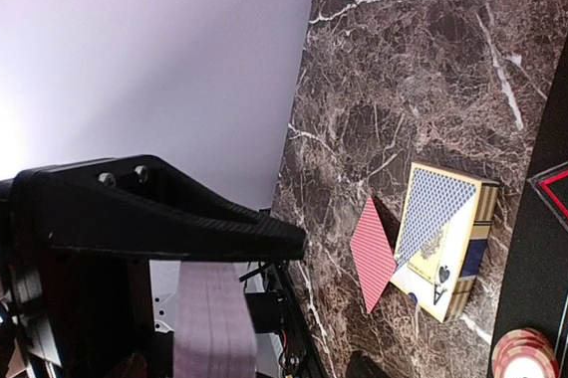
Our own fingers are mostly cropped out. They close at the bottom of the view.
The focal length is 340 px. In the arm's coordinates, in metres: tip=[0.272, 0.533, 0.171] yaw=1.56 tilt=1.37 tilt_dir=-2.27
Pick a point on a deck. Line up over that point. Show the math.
Deck: pixel (214, 352)
Where the gripper would land: (529, 314)
Error right in the image ≈ 0.040 m (measured in the arm's xy plane; from this camera angle, the point appears left of the landing spot)
Error up in the image ≈ 0.016 m (measured in the arm's xy plane; from this camera angle, the point appears below the landing spot)
Image right, in the arm's axes = (cos(yaw), sin(yaw)) = (cos(1.56), sin(1.56)) = (0.011, 1.000)
Image up, in the arm's axes = (-sin(yaw), cos(yaw)) = (-1.000, 0.011)
Move = error right * image right + error up * image up = 0.040 * (0.011, 1.000) + 0.016 * (-1.000, 0.011) = (-0.016, 0.040) m
Goal = tip + move = (0.272, 0.533) + (-0.016, 0.040) = (0.256, 0.573) m
Distance to move = sqrt((-0.016)^2 + 0.040^2) = 0.043 m
Lined up to begin with (within 0.02 m)? 0.043 >= 0.02, so no
